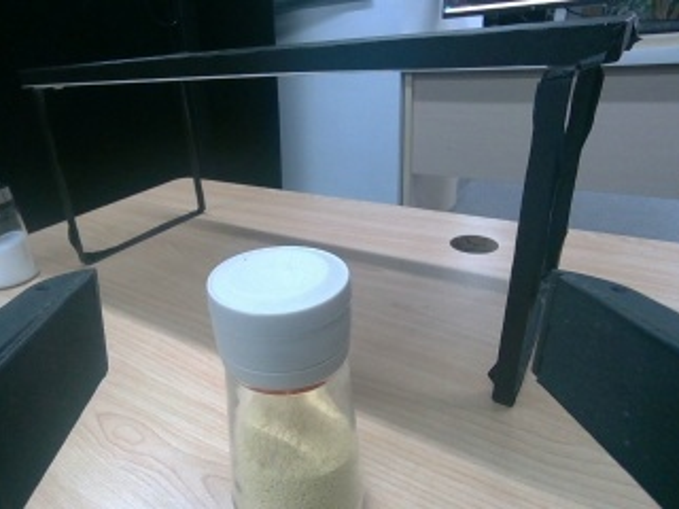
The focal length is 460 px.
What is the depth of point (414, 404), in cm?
35.4
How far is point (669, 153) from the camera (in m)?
1.283
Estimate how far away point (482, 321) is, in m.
0.449
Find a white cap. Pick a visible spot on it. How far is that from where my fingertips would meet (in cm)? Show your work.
Where the fingertips would meet: pixel (313, 281), depth ~ 11.2 cm
White cap: pixel (279, 287), depth ~ 20.7 cm
Ahead = object depth - fingertip depth = 20.7 - 11.2 = 9.5 cm
Right of the fingertips ~ -0.8 cm
Down from the fingertips ~ 0.8 cm
Straight-line distance = sqrt(ahead**2 + right**2 + down**2) = sqrt(9.5**2 + (-0.8)**2 + 0.8**2) = 9.6 cm
